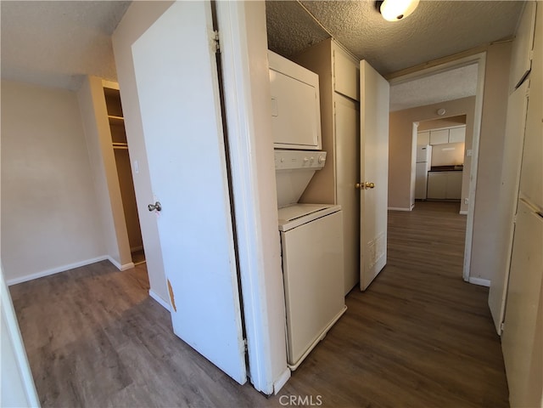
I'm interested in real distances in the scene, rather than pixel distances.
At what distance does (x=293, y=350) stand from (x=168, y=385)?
712 millimetres

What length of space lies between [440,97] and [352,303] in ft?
13.6

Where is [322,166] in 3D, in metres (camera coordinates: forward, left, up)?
(1.69, -0.39, 0.29)

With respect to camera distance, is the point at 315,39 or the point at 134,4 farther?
the point at 315,39

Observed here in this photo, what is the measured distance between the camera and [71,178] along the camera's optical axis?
2.81m

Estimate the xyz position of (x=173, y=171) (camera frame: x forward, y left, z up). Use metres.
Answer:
(1.21, 0.54, 0.18)

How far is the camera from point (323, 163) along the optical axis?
1678 millimetres

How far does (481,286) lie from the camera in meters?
1.96

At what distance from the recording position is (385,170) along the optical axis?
7.31 feet

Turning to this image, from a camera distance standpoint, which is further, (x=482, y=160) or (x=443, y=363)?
(x=482, y=160)

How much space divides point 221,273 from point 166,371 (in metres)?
0.76

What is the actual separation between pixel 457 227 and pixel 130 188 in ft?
17.0

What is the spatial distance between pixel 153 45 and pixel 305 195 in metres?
1.36

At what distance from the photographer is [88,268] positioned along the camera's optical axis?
9.39ft

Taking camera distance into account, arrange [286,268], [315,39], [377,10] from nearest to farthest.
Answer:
[286,268], [377,10], [315,39]

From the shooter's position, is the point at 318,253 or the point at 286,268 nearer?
the point at 286,268

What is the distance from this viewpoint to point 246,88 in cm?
91

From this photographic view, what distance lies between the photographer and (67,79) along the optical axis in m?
2.36

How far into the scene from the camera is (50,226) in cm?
270

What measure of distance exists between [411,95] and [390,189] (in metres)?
2.14

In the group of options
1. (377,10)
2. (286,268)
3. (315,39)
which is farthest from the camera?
(315,39)

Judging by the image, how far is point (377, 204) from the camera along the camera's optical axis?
2102 mm

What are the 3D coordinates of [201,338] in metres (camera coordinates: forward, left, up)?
(1.35, 0.43, -0.82)
